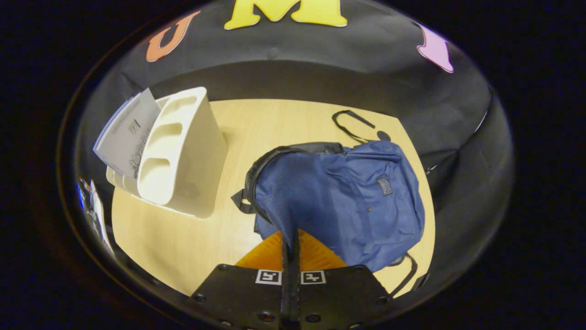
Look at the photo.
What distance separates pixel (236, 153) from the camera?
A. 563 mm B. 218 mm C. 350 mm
C

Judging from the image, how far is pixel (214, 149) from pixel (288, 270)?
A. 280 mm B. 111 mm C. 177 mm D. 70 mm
A

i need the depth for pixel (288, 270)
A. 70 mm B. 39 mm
A

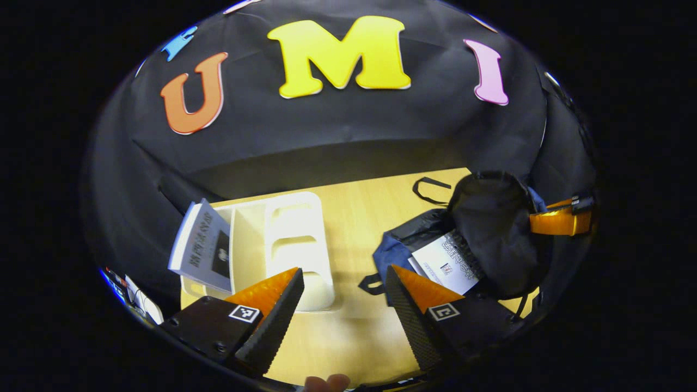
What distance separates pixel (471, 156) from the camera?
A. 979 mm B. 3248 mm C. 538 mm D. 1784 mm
C

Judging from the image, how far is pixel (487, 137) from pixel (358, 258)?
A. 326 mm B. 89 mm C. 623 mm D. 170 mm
C

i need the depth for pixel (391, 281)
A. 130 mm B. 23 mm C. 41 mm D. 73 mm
A

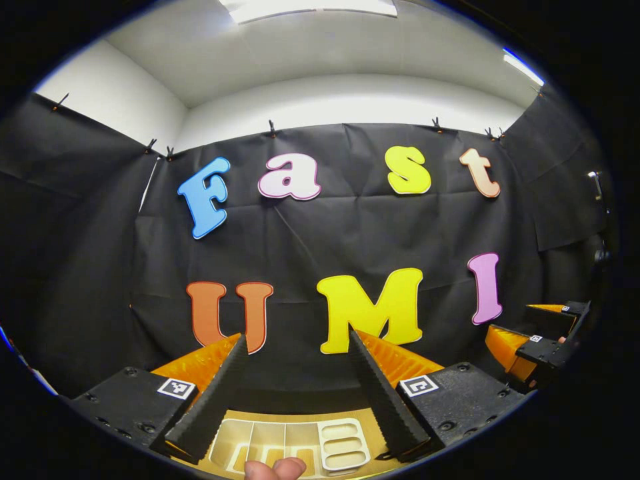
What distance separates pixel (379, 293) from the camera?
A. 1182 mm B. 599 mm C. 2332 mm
B

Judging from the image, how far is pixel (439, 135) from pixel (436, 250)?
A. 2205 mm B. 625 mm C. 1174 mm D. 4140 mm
B

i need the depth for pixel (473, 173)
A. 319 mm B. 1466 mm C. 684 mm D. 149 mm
C

